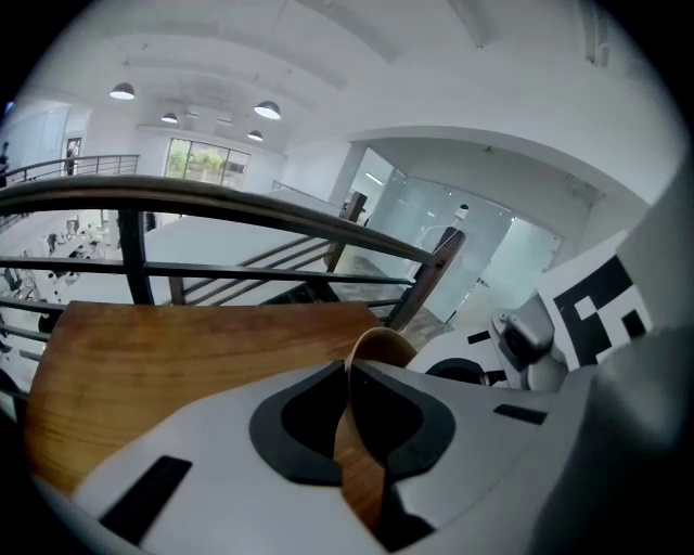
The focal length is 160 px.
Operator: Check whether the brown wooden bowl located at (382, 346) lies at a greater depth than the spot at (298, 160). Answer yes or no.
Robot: No.
